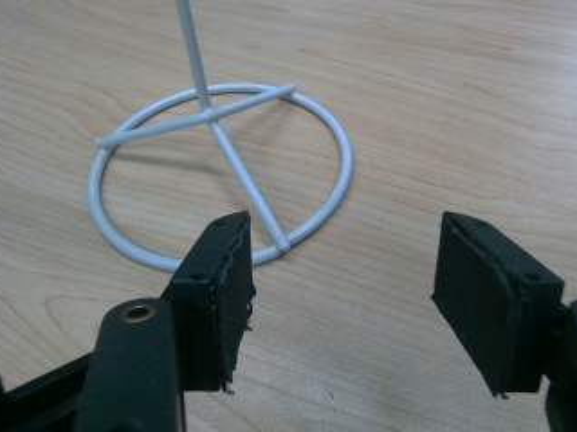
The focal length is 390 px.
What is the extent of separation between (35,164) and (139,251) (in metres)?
0.096

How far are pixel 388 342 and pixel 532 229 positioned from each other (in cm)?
9.0

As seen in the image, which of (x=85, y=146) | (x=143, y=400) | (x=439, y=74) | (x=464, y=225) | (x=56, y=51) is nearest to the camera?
(x=143, y=400)

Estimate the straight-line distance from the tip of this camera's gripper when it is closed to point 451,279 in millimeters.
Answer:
32

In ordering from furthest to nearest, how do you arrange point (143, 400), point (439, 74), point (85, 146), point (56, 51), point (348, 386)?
point (56, 51), point (439, 74), point (85, 146), point (348, 386), point (143, 400)

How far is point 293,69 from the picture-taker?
26.6 centimetres

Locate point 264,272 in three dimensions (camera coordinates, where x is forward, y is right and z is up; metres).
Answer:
(0.169, -0.010, -0.024)

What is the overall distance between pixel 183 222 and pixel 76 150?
0.087 m

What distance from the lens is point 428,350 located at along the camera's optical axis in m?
0.144

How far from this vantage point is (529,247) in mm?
168

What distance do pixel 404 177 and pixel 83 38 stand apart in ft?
0.882

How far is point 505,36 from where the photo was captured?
28.1 centimetres

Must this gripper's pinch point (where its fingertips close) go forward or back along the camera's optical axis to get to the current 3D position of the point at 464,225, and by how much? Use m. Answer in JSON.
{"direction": "back", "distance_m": 0.024}

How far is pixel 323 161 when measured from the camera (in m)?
0.209

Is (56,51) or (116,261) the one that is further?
(56,51)

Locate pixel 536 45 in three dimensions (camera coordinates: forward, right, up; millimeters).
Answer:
(271, 179, 123)

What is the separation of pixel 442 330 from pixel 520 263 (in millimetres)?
86

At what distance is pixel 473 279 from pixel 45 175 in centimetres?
21.8

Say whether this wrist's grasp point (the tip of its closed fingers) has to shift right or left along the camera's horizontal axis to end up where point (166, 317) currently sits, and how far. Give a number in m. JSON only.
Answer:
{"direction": "left", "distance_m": 0.036}

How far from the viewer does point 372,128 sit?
0.735 feet

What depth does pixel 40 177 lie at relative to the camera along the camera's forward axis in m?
0.215

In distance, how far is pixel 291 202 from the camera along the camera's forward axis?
19.3 centimetres

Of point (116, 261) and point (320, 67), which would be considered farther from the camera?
point (320, 67)

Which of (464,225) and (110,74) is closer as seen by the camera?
(464,225)

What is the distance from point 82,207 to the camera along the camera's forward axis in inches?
7.83

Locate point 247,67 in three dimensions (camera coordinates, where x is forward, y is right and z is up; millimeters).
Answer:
(271, -27, 102)

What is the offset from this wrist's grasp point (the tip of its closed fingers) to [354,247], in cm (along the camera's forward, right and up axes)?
(6.3, 1.4, -0.8)
